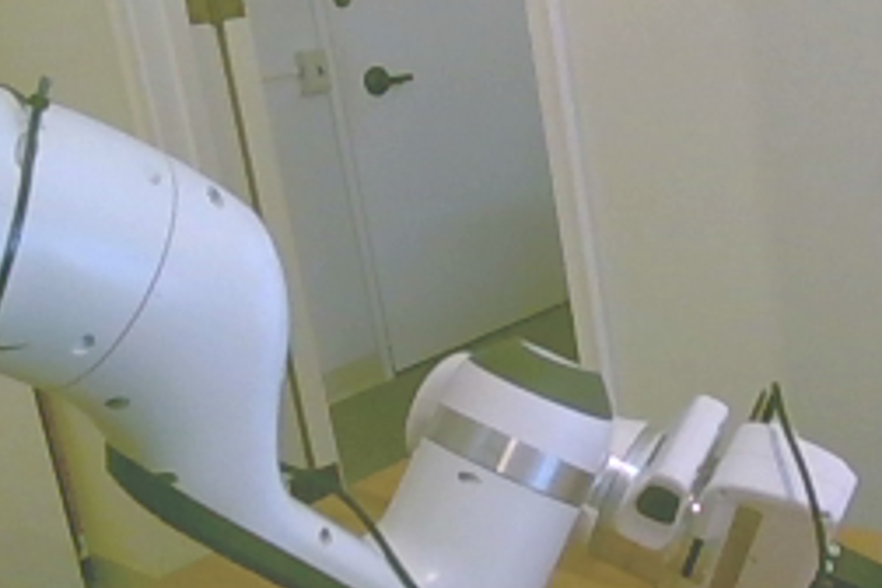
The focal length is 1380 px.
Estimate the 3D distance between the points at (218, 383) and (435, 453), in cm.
16.5
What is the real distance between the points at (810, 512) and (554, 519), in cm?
13.6
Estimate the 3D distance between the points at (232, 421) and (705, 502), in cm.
27.2
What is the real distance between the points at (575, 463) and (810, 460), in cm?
12.7
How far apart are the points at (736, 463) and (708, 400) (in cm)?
4.8
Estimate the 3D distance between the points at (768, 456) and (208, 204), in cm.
32.6
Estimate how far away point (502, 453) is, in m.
0.705
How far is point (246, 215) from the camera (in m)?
0.591
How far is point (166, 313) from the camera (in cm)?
54.9
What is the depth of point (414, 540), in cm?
70.6
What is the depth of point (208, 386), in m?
0.575
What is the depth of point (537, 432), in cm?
70.8
